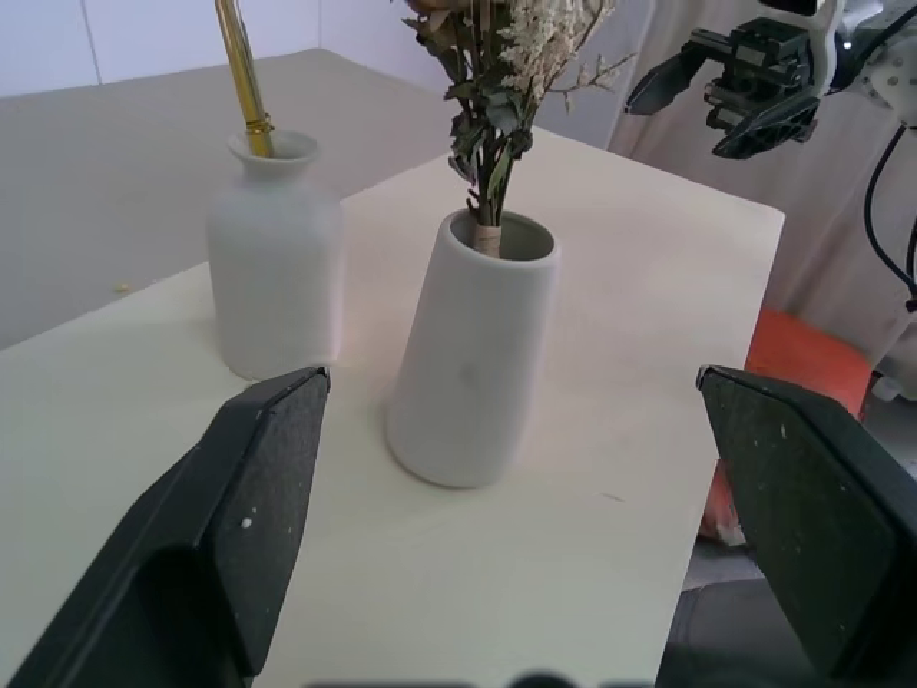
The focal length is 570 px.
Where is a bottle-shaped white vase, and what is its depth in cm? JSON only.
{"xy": [272, 258], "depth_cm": 28.5}
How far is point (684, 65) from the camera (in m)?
0.37
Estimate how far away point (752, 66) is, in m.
0.34
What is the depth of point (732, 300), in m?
0.51
